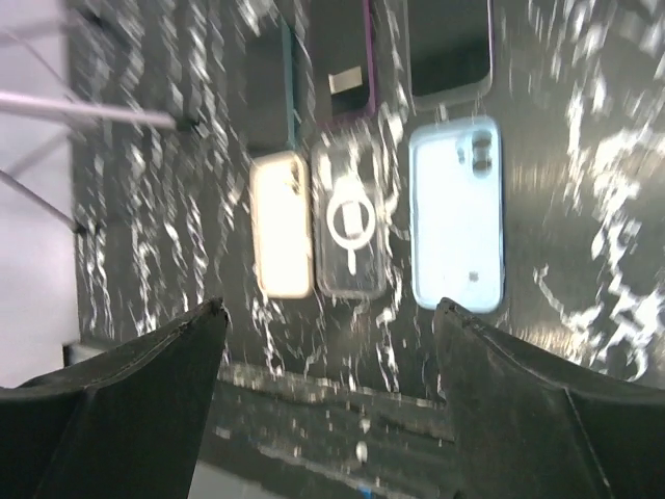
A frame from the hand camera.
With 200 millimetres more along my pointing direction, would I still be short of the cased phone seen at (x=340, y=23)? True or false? True
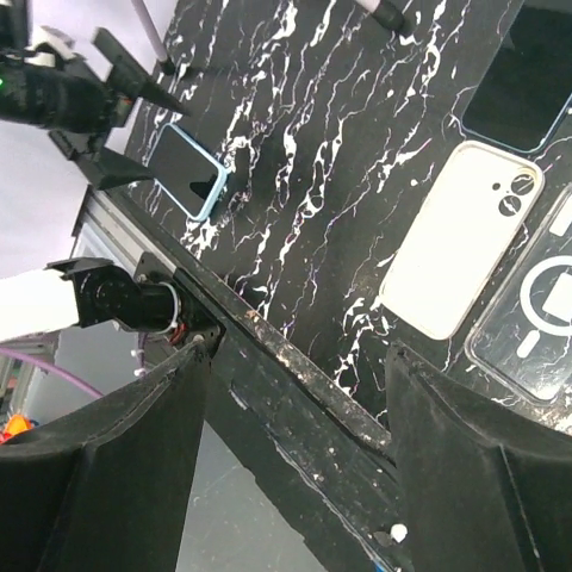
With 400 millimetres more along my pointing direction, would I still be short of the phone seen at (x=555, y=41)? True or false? False
